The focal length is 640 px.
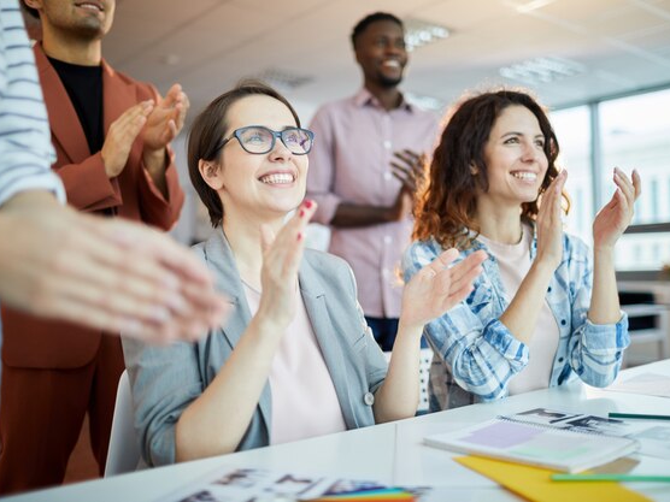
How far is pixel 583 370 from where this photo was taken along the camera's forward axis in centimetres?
166

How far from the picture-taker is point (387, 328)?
2612 mm

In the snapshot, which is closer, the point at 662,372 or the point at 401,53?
the point at 662,372

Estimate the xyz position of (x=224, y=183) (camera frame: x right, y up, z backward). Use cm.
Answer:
(-26, 16, -150)

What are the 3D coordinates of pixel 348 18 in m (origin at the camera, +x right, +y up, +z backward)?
(0.12, 1.94, -5.34)

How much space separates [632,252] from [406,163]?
6.06 m

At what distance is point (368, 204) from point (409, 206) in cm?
22

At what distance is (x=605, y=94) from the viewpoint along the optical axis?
7666mm

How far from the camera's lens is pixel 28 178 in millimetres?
697

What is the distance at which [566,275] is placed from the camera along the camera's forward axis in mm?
1862

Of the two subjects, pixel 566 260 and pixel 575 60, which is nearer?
pixel 566 260

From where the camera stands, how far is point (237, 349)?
41.5 inches

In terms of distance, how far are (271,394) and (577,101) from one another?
25.5 feet

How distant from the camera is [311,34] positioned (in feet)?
18.8

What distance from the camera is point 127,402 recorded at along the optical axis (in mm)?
1214

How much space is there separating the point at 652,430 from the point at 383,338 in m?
1.54

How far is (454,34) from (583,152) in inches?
129

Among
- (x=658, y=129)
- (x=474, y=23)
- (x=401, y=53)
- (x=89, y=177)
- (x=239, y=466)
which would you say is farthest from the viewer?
(x=658, y=129)

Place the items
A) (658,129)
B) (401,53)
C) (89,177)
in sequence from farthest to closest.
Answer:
(658,129) > (401,53) > (89,177)

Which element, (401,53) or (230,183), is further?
(401,53)

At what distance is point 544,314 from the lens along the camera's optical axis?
1783mm

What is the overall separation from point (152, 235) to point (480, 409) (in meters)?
0.97

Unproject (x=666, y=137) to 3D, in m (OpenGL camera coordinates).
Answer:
(3.85, 1.31, -7.37)
